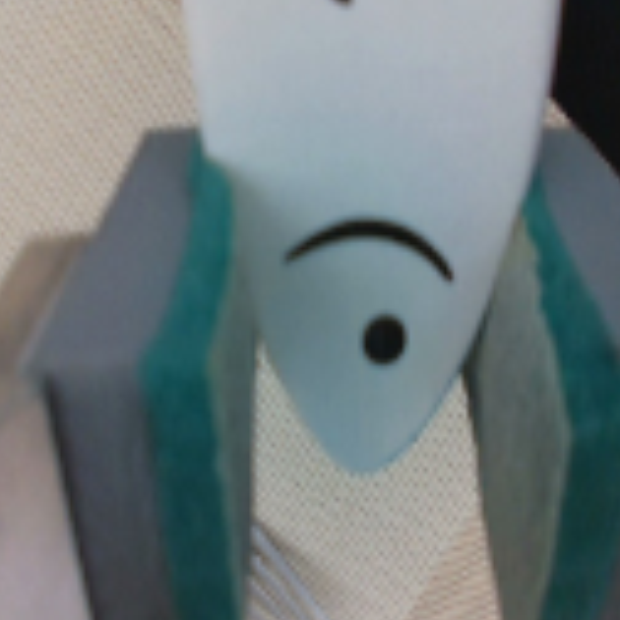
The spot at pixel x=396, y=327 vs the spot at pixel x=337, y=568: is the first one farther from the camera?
No.
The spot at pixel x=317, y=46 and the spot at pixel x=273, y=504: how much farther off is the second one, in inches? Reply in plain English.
5.4 in behind.
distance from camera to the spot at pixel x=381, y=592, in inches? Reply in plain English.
Roughly 8.1 in.
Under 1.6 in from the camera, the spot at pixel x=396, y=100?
No.
